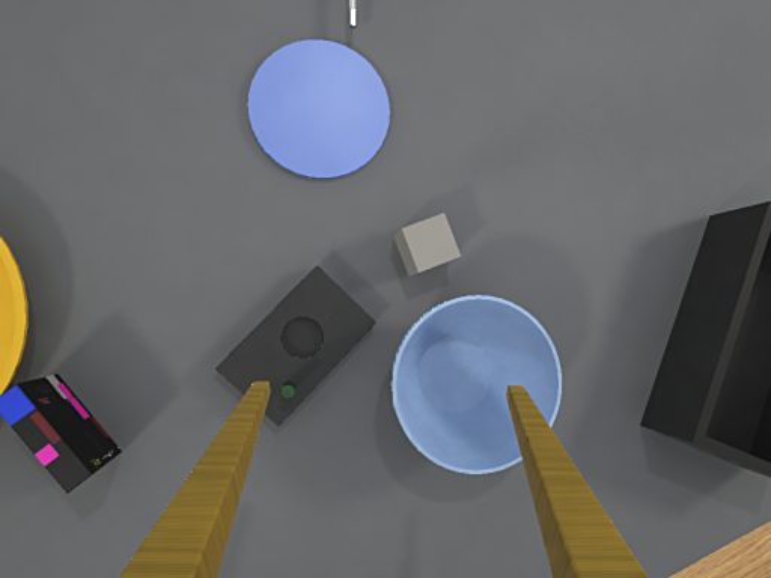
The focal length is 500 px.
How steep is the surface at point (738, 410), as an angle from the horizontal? About 0°
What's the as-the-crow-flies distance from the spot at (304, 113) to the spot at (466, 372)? About 18.9 cm
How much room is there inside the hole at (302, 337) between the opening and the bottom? About 0.4 cm
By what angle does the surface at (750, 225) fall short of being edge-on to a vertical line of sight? About 0°
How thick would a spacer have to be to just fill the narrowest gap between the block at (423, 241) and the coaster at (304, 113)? About 4.7 cm
